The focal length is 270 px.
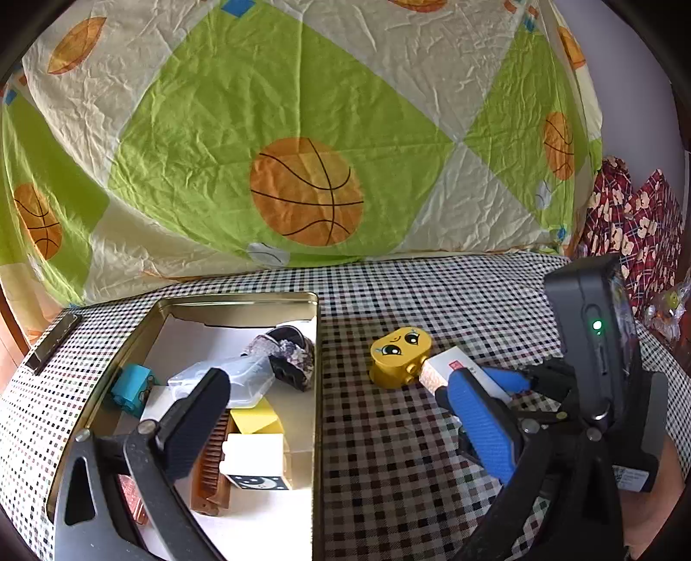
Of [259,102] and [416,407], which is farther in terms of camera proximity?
[259,102]

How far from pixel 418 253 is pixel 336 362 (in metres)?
0.265

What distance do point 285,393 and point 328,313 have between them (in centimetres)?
13.2

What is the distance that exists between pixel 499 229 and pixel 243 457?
0.524m

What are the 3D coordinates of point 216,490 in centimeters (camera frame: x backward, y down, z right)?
(-12.4, 12.8, -7.9)

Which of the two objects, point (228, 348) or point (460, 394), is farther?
point (228, 348)

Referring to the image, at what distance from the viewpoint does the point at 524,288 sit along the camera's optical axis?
35.0 cm

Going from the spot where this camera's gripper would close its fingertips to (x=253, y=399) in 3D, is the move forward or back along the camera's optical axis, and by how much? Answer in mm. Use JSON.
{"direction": "forward", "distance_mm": 36}

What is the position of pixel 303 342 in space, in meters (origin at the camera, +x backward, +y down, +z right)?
(-0.216, 0.039, -0.028)

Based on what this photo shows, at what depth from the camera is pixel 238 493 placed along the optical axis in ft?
0.437

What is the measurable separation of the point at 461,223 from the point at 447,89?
0.232 m

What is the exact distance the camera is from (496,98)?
295mm

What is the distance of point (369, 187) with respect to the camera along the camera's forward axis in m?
0.349

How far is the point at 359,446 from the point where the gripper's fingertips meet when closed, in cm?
9.4

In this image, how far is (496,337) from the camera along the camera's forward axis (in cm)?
26.7

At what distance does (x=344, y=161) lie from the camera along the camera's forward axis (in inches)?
12.74

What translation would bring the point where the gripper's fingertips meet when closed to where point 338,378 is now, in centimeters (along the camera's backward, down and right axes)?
(-10.8, 4.3, 0.1)

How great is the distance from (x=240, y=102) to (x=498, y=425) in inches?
15.04

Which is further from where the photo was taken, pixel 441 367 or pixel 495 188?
pixel 495 188

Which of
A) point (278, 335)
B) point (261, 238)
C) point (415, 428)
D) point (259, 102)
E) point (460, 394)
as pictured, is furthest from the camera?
point (261, 238)

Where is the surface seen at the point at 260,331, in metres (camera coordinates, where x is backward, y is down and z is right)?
(-0.287, 0.041, -0.087)

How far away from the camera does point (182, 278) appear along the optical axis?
0.392m

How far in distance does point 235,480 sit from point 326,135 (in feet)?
1.218

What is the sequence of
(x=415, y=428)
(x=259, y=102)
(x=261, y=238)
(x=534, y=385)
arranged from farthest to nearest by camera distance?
(x=261, y=238), (x=259, y=102), (x=415, y=428), (x=534, y=385)

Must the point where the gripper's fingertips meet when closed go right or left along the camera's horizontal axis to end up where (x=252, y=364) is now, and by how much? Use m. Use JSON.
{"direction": "left", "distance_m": 0.066}

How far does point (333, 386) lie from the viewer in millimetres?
229

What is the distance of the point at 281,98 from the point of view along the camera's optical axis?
0.857ft
